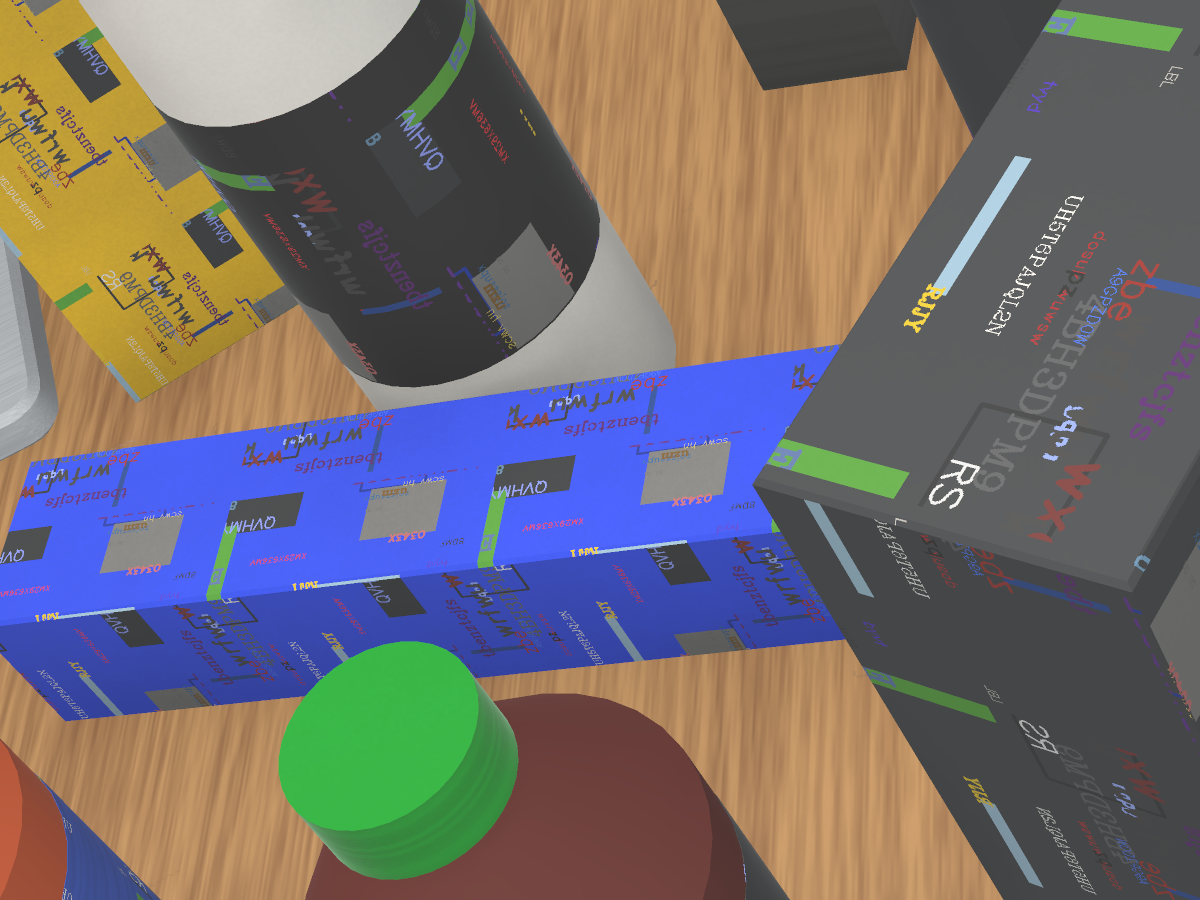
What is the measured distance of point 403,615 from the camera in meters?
0.58

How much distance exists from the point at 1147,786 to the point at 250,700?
0.26 metres

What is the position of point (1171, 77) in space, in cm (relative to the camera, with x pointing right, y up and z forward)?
(7.4, 4.8, 39.9)

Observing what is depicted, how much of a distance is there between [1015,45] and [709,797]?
0.516 ft

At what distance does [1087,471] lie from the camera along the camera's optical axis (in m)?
0.36

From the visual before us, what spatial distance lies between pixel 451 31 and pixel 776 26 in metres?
0.12

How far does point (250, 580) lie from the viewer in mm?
588

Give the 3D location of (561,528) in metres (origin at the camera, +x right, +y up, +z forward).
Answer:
(-0.007, -0.014, 0.564)

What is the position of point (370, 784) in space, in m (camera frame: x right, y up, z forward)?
(-0.031, -0.045, 0.413)

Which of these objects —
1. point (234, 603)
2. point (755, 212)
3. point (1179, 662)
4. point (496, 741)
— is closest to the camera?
point (1179, 662)

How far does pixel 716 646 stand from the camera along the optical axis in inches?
22.70

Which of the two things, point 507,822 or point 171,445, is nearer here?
point 507,822

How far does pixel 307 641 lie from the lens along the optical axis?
597mm

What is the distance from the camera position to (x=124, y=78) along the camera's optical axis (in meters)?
0.63

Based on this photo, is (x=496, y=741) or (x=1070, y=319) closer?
(x=1070, y=319)

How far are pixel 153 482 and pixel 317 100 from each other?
0.360 ft

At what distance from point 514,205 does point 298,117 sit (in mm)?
52

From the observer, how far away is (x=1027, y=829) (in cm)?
43.1

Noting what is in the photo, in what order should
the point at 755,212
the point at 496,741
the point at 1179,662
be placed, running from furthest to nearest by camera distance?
the point at 755,212, the point at 496,741, the point at 1179,662

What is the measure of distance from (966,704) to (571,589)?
17.1cm

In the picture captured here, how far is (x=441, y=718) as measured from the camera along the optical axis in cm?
41.5

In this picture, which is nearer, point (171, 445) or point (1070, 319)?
point (1070, 319)

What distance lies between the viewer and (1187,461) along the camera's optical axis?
36.0cm
